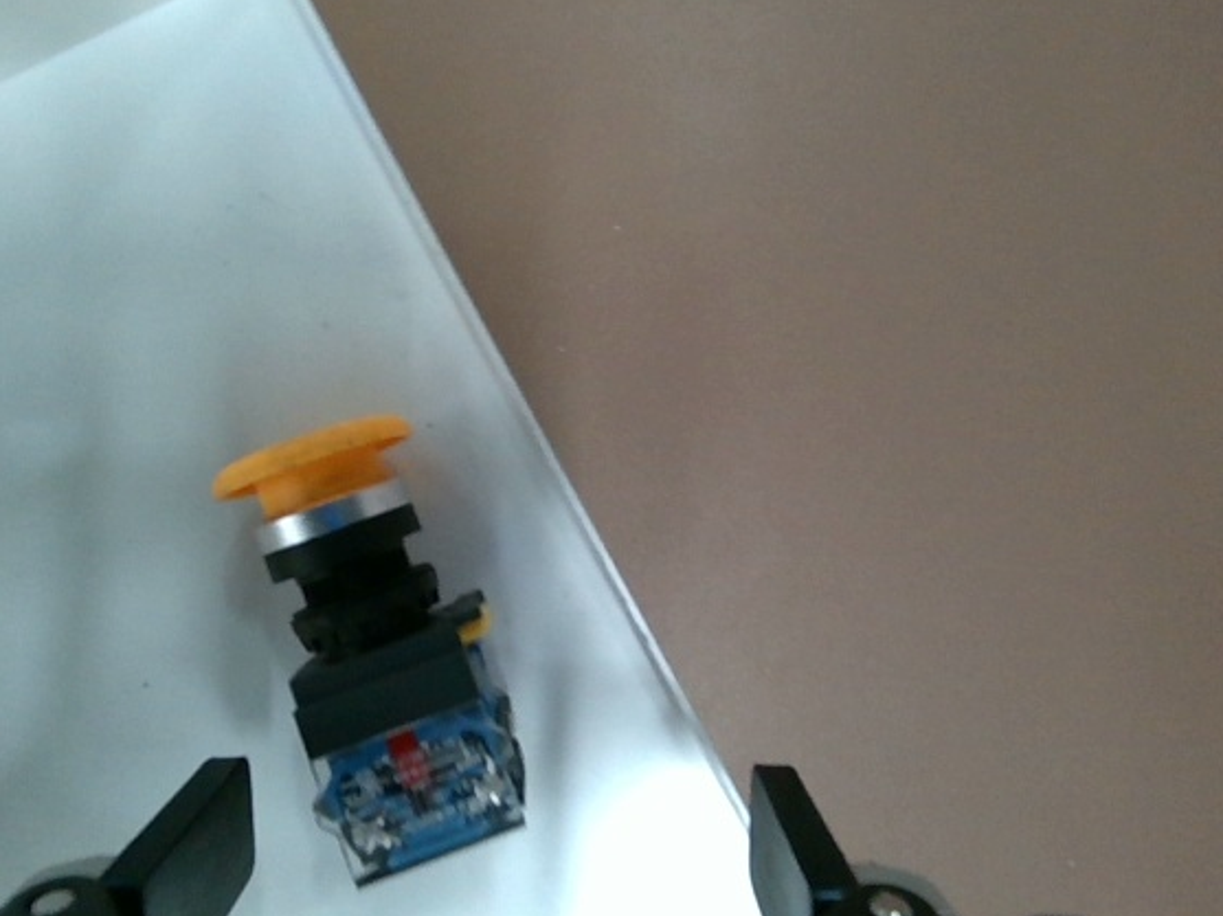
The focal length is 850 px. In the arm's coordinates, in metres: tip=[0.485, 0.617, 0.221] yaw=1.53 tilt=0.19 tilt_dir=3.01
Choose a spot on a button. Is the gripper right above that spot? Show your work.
Button: pixel (365, 649)
Going straight down, the gripper lands at: (509, 785)
Error right in the image ≈ -0.024 m
Error up in the image ≈ 0.028 m
Image right, in the arm's axes = (cos(yaw), sin(yaw)) = (cos(1.53), sin(1.53)) = (0.041, 0.999)
Image up, in the arm's axes = (-sin(yaw), cos(yaw)) = (-0.999, 0.041)
Move = error right × image right + error up × image up = -0.024 × (0.041, 0.999) + 0.028 × (-0.999, 0.041) = (-0.029, -0.023) m
Target = tip + move = (0.485, 0.617) + (-0.029, -0.023) = (0.456, 0.594) m
Distance to move = √((-0.029)² + (-0.023)²) = 0.037 m
Lined up (within 0.02 m)? 0.037 ≥ 0.02, so no
